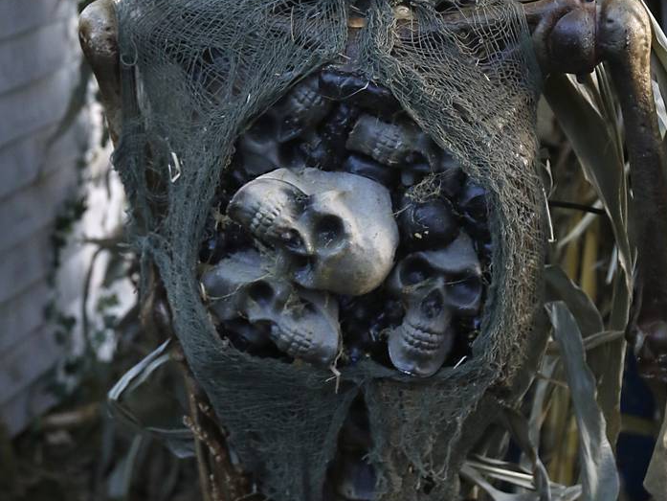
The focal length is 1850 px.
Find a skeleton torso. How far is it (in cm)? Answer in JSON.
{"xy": [337, 217], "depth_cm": 137.7}
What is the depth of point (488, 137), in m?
1.405
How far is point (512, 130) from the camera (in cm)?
143.2
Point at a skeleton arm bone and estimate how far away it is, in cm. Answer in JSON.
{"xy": [631, 75], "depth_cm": 139.6}
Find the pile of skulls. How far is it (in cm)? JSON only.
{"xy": [347, 234], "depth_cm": 137.6}
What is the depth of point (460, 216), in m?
1.419
